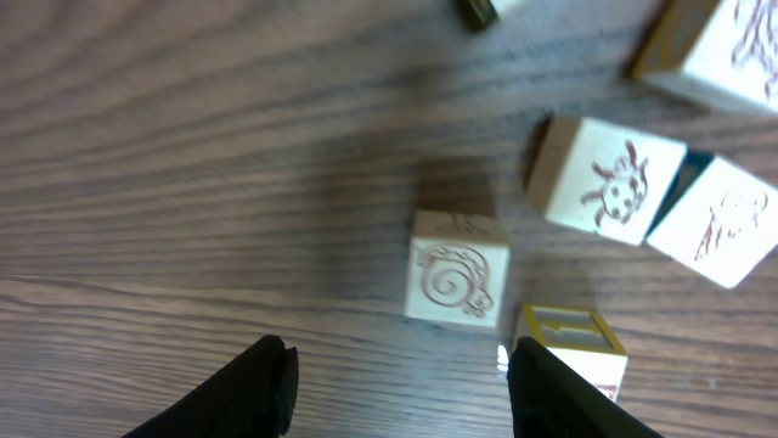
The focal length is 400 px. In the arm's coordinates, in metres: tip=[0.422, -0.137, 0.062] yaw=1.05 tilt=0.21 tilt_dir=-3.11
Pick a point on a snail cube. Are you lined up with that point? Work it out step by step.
Snail cube: pixel (460, 247)
Going straight down, the gripper lands at: (399, 294)
Error right in the picture ≈ 0.019 m
Error up in the picture ≈ 0.017 m
Picture right, in the arm's axes = (cos(yaw), sin(yaw)) = (cos(1.05), sin(1.05)) = (0.498, 0.867)
Picture up, in the arm's axes = (-sin(yaw), cos(yaw)) = (-0.867, 0.498)
Move = error right × picture right + error up × picture up = 0.019 × (0.498, 0.867) + 0.017 × (-0.867, 0.498) = (-0.005, 0.025) m
New position = tip + move = (0.422, -0.137) + (-0.005, 0.025) = (0.417, -0.112) m
Distance to move = √((-0.005)² + 0.025²) = 0.025 m
Lined up (within 0.02 m)? 0.025 ≥ 0.02, so no
